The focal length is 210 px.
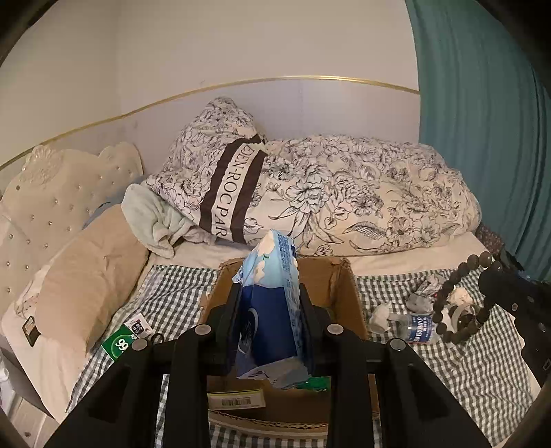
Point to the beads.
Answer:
(461, 300)

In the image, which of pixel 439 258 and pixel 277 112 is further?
pixel 277 112

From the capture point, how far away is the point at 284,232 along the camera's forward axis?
1.793 ft

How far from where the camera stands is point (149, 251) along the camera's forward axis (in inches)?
26.70

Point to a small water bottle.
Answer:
[417,329]

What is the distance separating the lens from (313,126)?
1.08m

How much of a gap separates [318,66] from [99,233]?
4.276ft

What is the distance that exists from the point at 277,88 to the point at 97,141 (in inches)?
49.33

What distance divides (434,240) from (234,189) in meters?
0.65

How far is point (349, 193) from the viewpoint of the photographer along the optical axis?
22.19 inches

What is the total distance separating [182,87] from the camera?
1.05 m

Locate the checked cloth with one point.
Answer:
(172, 293)

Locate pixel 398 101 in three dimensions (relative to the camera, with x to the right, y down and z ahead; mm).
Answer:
(762, -784, 870)

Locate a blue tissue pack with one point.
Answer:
[272,276]

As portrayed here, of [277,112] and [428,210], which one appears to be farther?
[277,112]

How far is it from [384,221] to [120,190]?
1.53 m

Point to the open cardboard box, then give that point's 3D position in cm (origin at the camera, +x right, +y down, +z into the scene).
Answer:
[344,293], at (13.8, 10.1, 35.1)

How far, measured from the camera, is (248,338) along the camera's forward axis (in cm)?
8.8

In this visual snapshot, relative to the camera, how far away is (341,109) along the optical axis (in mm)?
993

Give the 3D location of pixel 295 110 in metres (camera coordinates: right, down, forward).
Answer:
(0.161, -0.717, 1.050)

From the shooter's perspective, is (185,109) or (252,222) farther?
(185,109)

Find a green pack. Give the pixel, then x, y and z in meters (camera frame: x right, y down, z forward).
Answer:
[119, 343], at (-0.285, 0.206, 0.298)

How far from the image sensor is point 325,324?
8.4 cm
